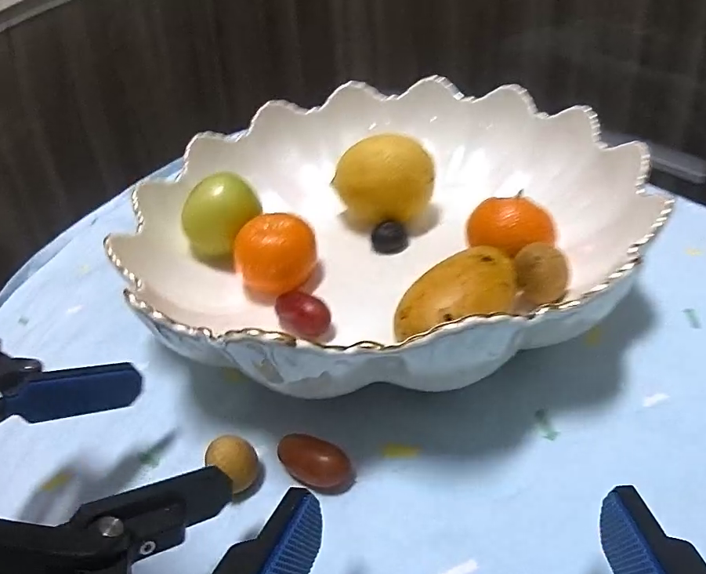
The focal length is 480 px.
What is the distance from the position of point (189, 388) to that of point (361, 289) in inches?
3.98

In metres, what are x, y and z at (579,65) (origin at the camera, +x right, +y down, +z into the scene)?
(0.276, -0.305, 0.543)

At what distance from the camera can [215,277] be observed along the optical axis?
0.270m

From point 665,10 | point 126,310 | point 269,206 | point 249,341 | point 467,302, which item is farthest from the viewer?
point 665,10

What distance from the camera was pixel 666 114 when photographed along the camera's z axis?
49.7cm

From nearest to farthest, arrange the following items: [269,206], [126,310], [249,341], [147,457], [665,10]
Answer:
[249,341]
[147,457]
[126,310]
[269,206]
[665,10]

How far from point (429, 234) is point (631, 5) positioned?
45.7cm

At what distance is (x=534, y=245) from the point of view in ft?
0.677

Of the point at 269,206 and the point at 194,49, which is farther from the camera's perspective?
the point at 194,49

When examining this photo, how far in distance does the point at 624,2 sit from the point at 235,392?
1.961 ft

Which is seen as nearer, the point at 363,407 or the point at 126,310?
the point at 363,407

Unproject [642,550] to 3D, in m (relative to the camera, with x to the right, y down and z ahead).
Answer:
(0.054, 0.050, 0.071)

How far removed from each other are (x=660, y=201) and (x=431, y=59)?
1.936ft

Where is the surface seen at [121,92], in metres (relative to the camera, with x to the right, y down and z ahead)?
(-0.472, -0.390, 0.828)

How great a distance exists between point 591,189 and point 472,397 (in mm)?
143

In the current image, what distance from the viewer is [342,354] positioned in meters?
0.143

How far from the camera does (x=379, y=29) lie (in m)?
0.705

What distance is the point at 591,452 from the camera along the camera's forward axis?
15.9cm

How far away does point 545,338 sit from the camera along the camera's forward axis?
16.2 cm

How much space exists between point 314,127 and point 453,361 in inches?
10.12

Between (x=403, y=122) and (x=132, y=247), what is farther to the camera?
(x=403, y=122)

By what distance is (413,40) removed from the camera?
68.2 centimetres

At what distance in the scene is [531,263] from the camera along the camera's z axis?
0.200 metres
